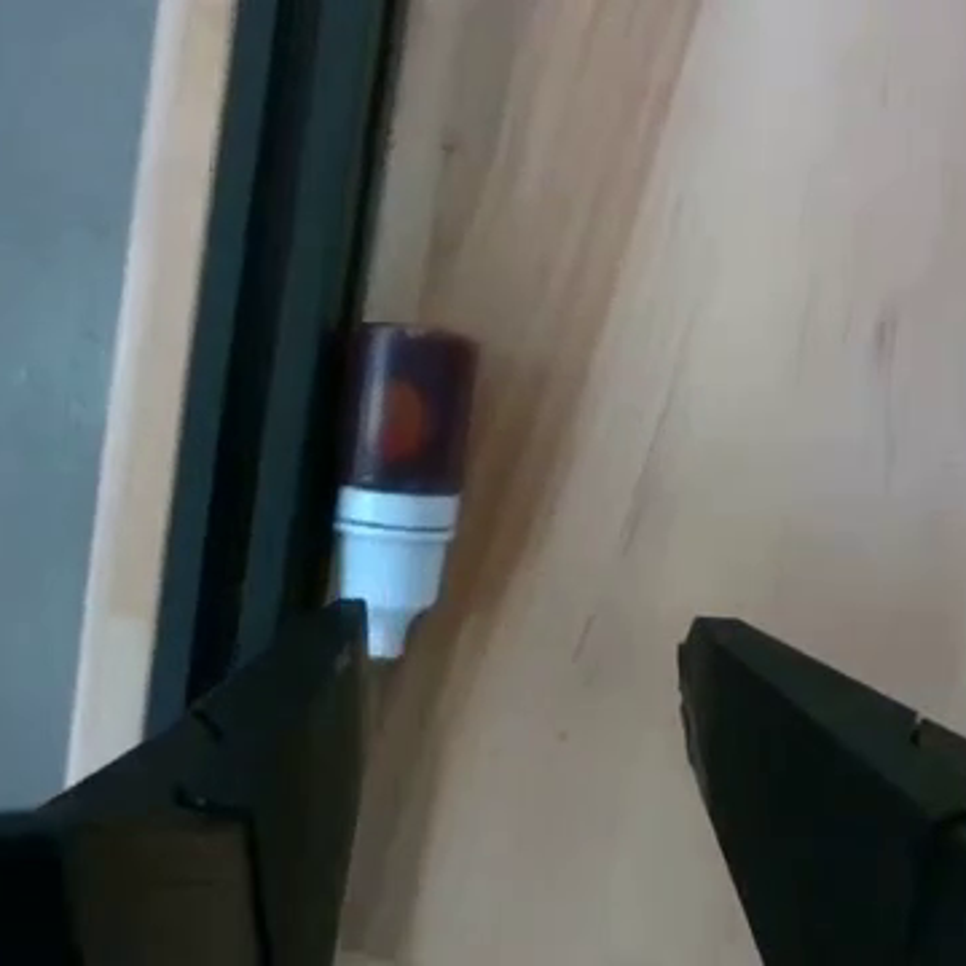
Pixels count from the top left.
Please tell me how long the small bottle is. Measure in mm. 49
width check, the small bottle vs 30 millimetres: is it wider No.
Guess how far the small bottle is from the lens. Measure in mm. 123
